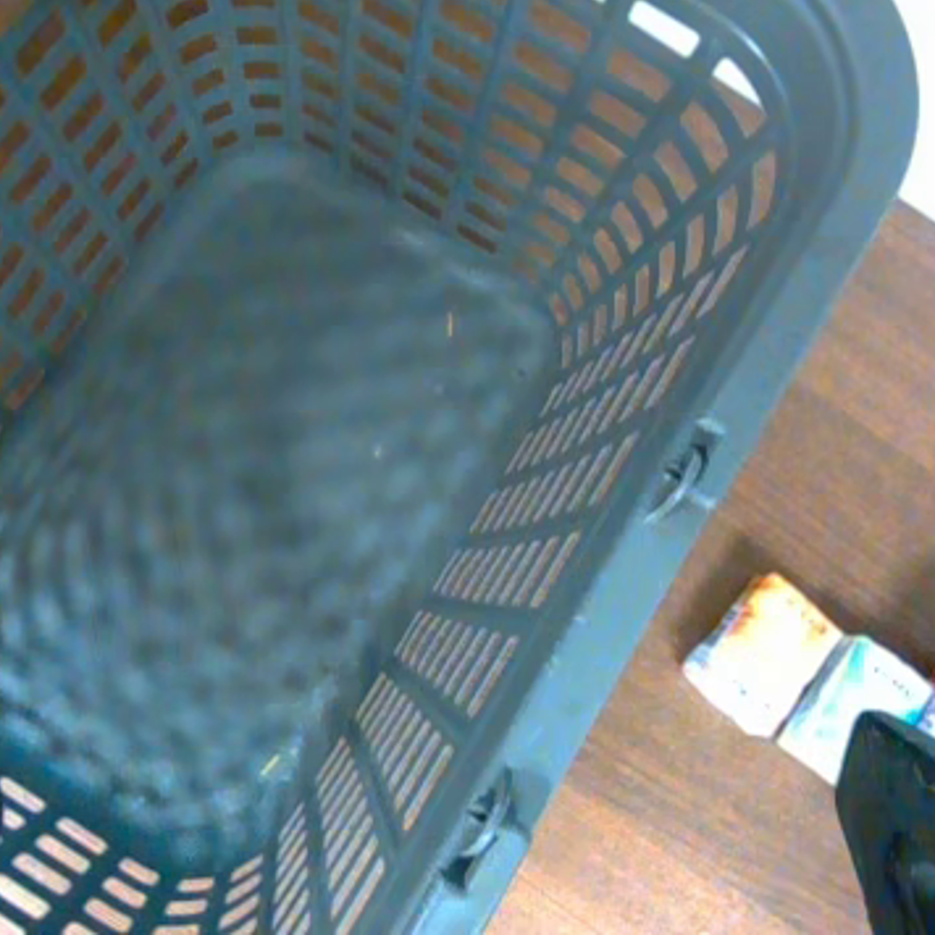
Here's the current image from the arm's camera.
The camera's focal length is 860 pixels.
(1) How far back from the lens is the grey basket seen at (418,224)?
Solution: 48.3 cm
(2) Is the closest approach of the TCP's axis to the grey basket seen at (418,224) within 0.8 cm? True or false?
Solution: false
